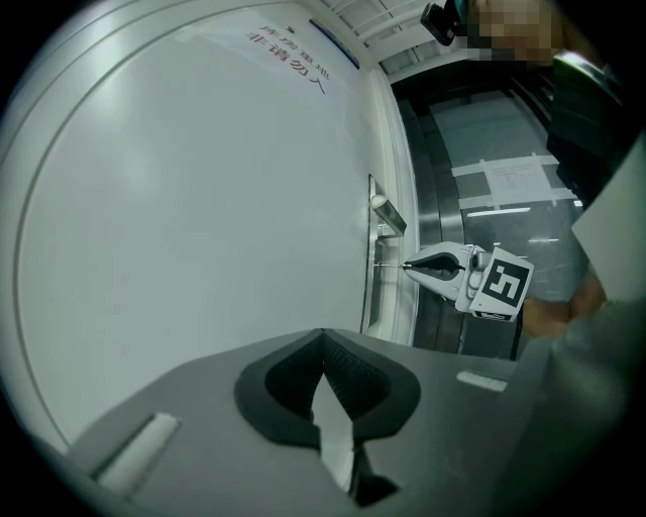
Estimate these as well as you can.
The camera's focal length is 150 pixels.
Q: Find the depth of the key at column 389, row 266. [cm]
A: I'd estimate 32.4 cm.
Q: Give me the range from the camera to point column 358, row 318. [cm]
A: That's 26.4 cm.
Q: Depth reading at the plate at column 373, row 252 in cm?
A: Somewhere near 29.0 cm.
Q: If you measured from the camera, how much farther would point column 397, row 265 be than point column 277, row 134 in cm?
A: 17.9 cm behind.
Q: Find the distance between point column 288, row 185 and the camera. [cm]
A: I'd say 16.3 cm.
